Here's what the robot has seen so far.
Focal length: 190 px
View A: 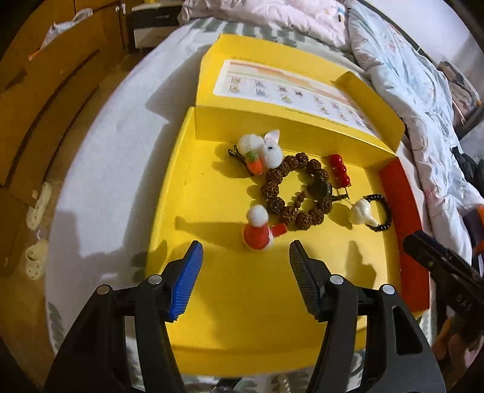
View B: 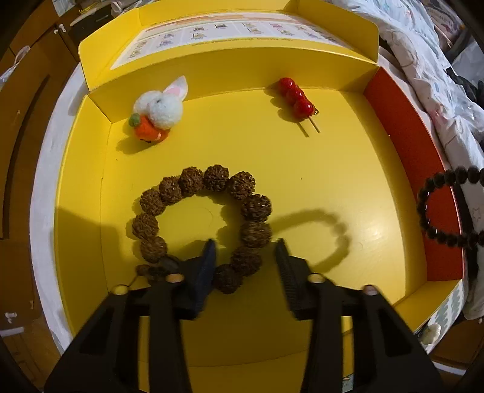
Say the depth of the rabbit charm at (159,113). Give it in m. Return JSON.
{"estimate_m": 0.125}
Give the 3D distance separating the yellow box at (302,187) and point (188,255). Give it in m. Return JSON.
{"estimate_m": 0.101}
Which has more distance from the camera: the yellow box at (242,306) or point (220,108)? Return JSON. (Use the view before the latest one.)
{"estimate": "point (220,108)"}
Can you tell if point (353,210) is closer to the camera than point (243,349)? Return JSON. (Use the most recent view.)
{"estimate": false}
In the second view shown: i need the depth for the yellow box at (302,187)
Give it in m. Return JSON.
{"estimate_m": 0.141}
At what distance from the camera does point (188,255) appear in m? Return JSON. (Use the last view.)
{"estimate_m": 0.126}
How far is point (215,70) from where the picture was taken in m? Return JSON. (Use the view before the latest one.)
{"estimate_m": 0.255}
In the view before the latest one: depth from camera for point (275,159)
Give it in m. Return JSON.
{"estimate_m": 0.199}
